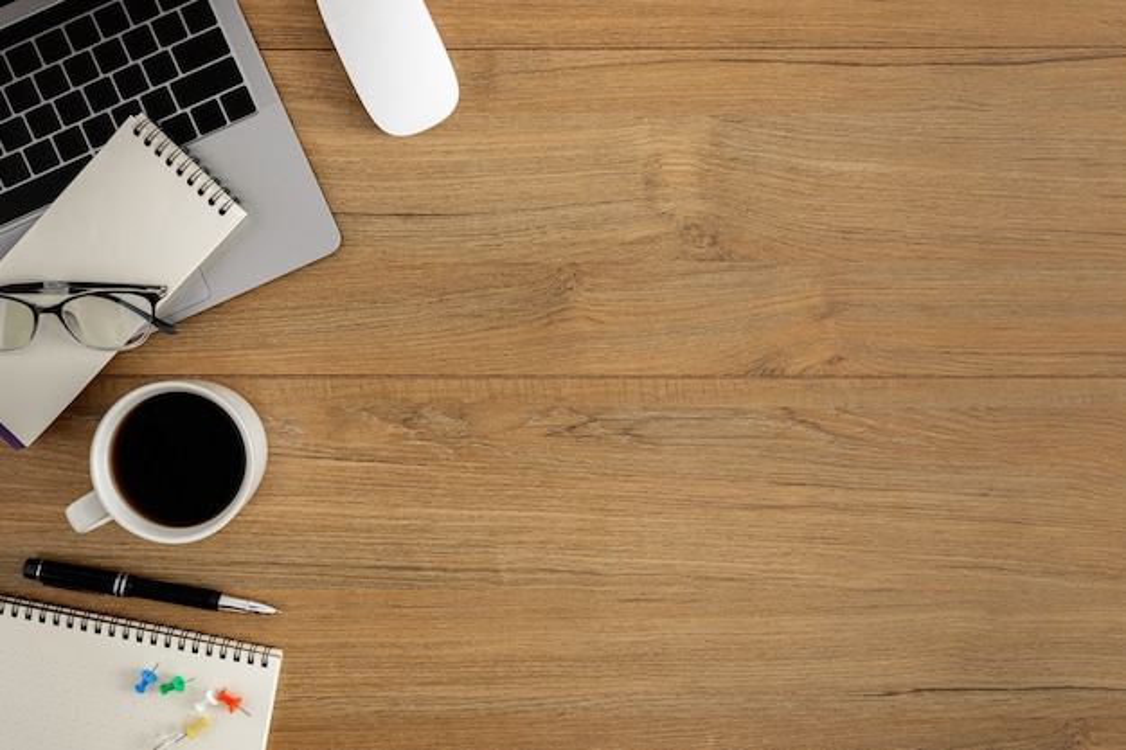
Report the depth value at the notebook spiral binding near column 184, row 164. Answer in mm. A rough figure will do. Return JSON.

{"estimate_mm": 935}

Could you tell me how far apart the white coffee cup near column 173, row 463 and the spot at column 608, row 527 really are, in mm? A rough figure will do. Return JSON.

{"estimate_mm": 240}

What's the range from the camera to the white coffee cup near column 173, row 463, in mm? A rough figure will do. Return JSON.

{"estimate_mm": 934}

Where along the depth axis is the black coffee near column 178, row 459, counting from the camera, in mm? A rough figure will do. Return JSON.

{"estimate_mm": 934}

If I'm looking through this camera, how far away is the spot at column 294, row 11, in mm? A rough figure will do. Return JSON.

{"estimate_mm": 958}

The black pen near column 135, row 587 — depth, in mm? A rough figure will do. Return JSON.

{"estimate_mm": 959}

